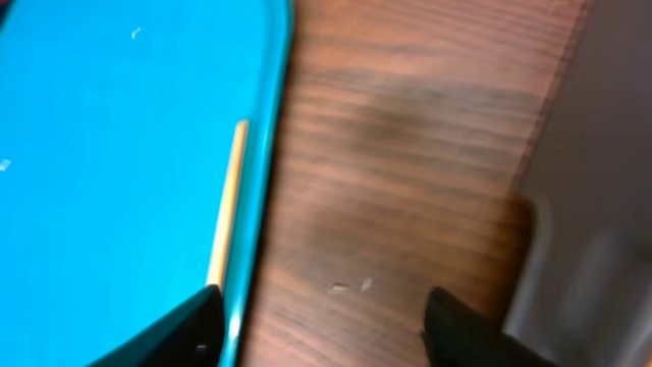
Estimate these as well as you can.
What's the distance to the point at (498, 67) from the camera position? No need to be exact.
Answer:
14 centimeters
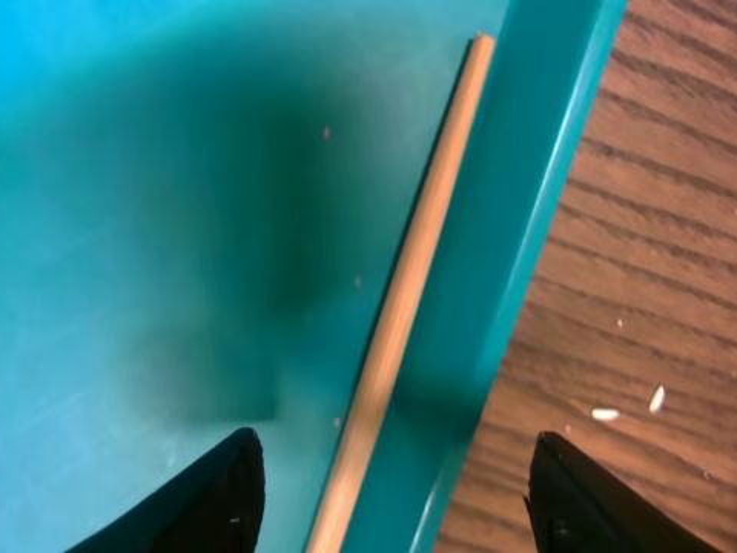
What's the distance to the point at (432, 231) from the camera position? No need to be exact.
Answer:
10 centimeters
